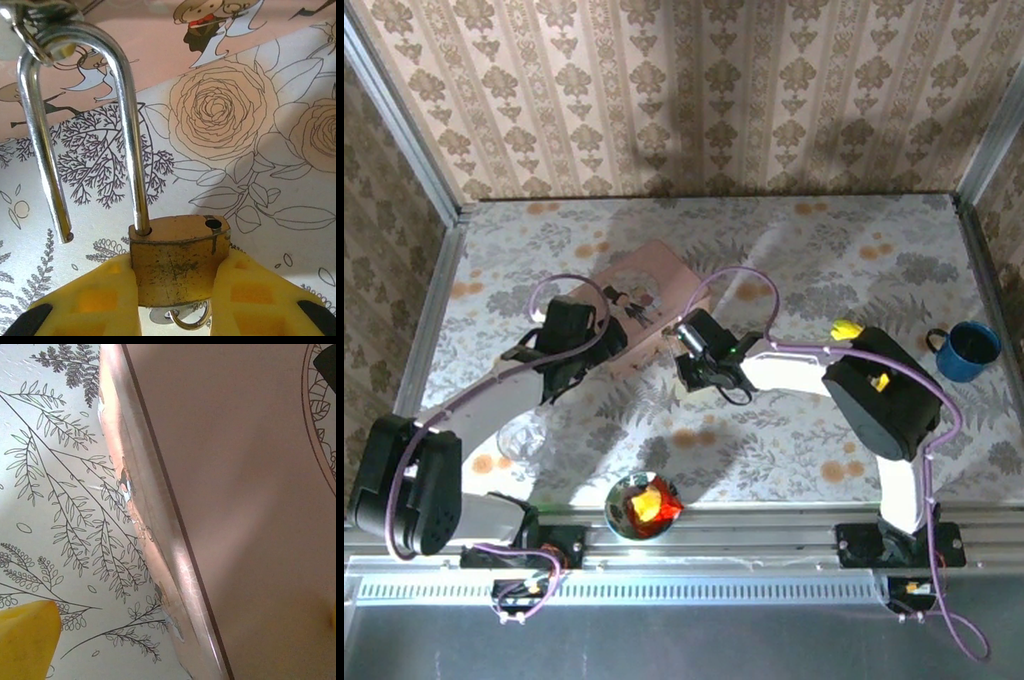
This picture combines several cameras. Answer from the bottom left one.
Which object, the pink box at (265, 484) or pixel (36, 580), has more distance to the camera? pixel (36, 580)
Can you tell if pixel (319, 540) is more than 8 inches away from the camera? no
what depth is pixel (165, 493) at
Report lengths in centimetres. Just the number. 8.1
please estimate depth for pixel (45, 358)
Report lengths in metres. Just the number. 0.161
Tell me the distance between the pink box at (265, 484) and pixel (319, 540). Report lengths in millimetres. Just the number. 29
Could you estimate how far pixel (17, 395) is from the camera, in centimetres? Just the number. 15.4
